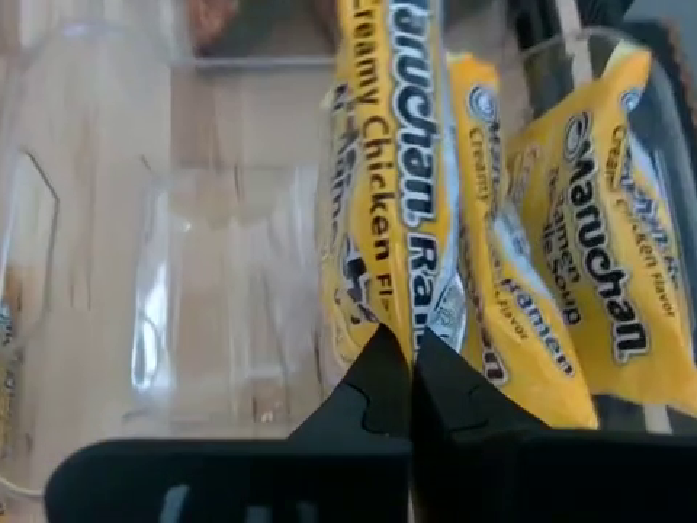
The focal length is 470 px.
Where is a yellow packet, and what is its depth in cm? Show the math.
Location: (598, 260)
Opposite edges: (576, 91), (639, 403)
Size in the image = sqrt((639 - 576)**2 + (403 - 91)**2) = 318 px
True size ~ 12.4 cm
Distance from the camera = focal length * true size / size in the image = 470 * 12.4 / 318 = 18.3 cm
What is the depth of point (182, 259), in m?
0.268
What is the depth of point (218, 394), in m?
0.252
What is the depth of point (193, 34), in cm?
27.6
